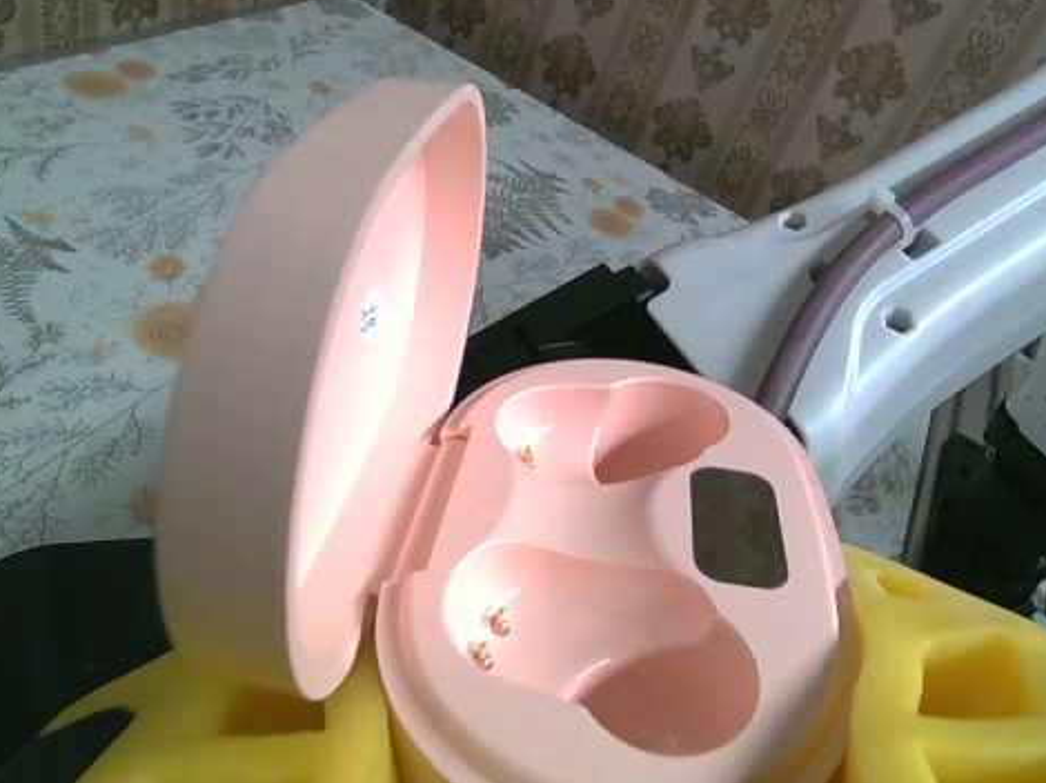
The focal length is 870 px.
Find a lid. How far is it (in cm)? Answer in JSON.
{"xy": [317, 379], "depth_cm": 5.1}
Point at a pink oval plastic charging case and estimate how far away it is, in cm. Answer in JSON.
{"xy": [588, 561], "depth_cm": 7.3}
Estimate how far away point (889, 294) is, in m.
0.184
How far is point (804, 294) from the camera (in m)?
0.187
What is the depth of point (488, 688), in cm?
6.1
